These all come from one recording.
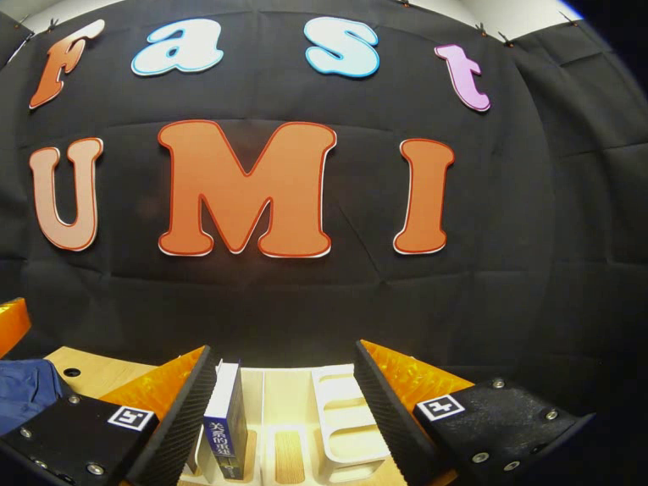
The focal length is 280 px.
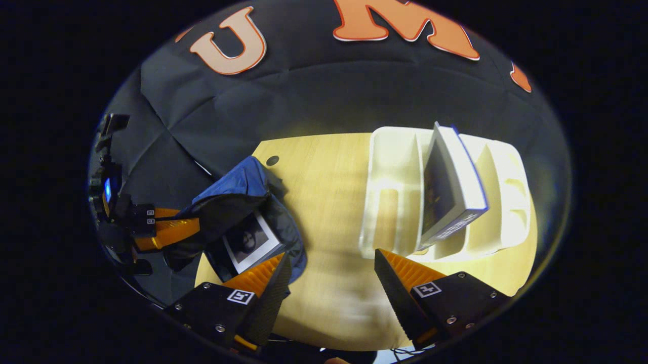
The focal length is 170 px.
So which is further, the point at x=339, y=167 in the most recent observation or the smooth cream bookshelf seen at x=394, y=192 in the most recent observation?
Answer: point at x=339, y=167 in the most recent observation
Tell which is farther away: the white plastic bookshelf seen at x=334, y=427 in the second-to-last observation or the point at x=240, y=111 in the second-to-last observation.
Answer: point at x=240, y=111 in the second-to-last observation
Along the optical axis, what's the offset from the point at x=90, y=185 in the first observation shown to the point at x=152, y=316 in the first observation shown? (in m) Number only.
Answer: 0.108
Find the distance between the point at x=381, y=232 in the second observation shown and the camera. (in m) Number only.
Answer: 0.337
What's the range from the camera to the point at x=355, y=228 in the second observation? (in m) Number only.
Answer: 0.362
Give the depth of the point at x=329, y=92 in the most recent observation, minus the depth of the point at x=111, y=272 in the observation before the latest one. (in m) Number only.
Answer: -0.099
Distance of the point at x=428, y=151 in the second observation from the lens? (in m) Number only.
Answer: 0.229
